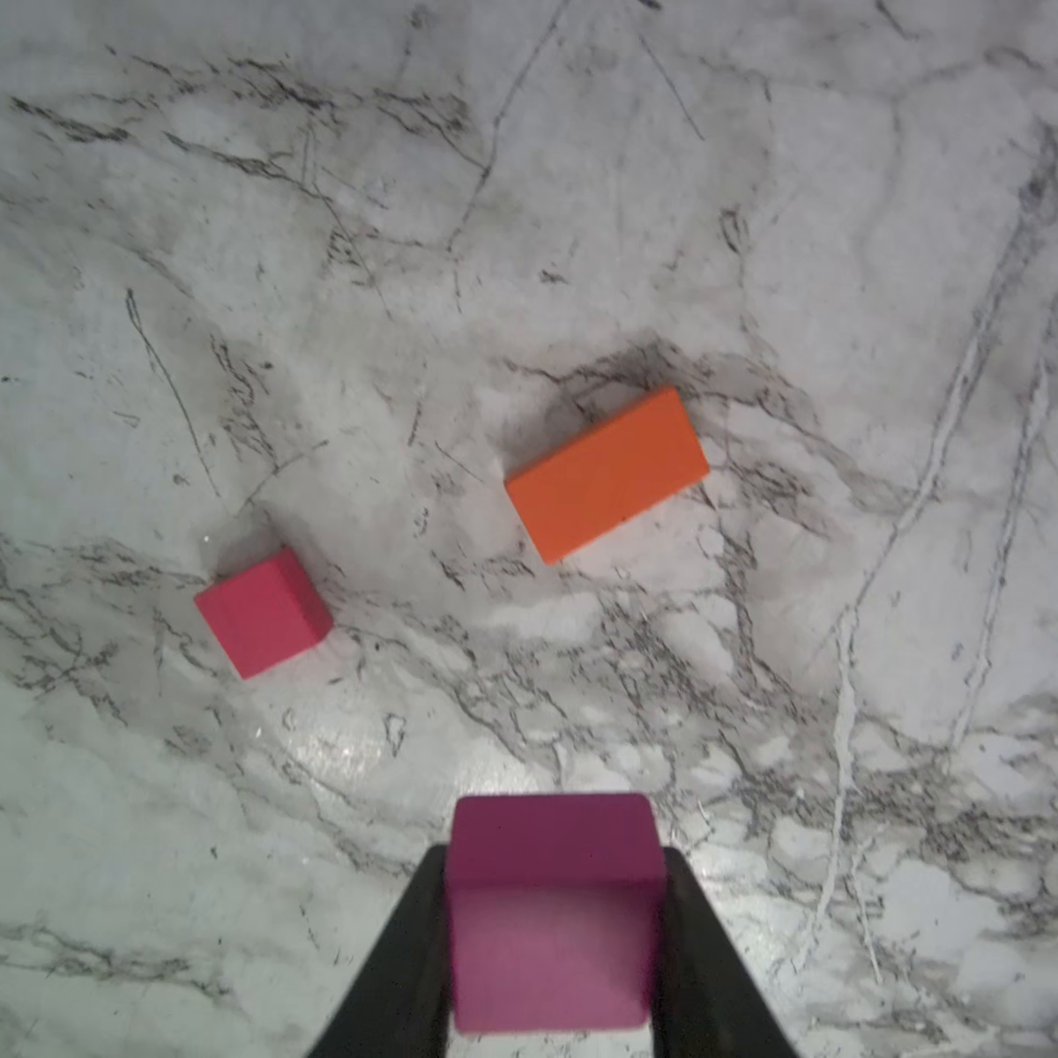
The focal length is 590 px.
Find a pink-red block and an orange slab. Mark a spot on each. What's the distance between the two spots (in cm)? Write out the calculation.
Pink-red block: at (269, 619), depth ~ 19.0 cm
Orange slab: at (622, 468), depth ~ 18.7 cm
Difference in the image plane ~ 12.2 cm
Depth difference = 19.0 - 18.7 = 0.3 cm
Straight-line distance = sqrt(difference in the image plane**2 + depth difference**2) = sqrt(12.2**2 + 0.3**2) = 12.2 cm
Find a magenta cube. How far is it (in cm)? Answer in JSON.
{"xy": [556, 865], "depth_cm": 8.1}
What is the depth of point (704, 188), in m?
0.182
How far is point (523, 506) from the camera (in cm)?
18.8
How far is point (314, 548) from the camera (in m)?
0.201
